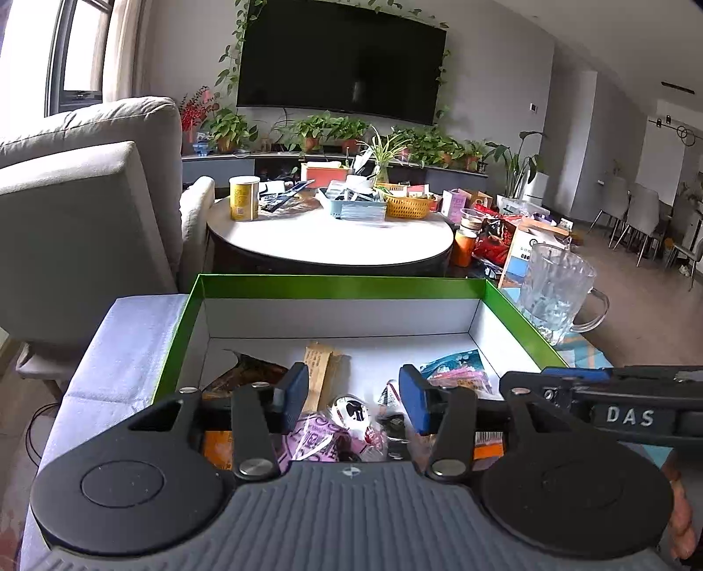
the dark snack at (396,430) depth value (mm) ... 197
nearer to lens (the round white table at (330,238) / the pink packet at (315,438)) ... pink packet
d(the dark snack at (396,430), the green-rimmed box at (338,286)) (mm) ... 133
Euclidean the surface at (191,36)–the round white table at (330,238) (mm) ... 2150
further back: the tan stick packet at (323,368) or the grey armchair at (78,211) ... grey armchair
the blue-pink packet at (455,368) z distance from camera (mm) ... 257
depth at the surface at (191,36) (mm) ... 1579
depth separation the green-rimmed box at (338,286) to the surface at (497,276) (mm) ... 608
